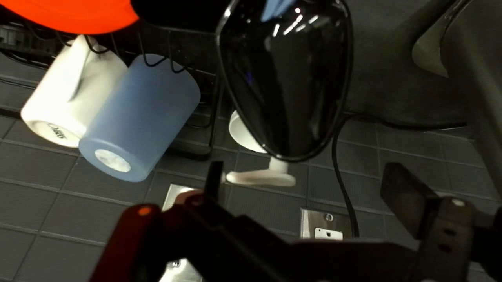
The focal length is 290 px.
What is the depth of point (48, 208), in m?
0.32
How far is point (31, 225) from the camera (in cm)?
30.9
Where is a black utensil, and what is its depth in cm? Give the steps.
Position in the image: (286, 86)
Edges: (225, 81), (350, 81)
Span in the image = 350 − 225 = 125 px
Physical span ≈ 4.9 cm
Distance from the camera = focal length × physical span ÷ span in the image = 290 × 4.9 ÷ 125 = 11.4 cm
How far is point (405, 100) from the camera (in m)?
0.40
